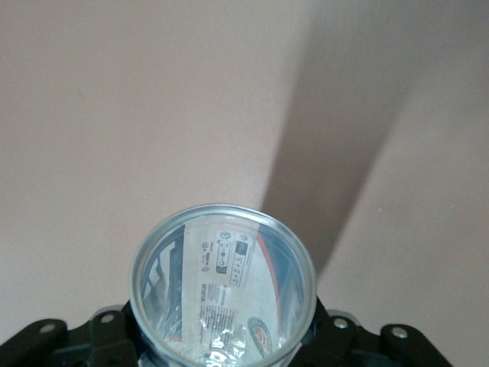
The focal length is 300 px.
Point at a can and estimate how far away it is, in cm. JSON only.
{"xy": [223, 282], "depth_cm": 16.9}
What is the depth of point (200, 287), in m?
0.167
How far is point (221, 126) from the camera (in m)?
0.257
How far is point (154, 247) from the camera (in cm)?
13.5
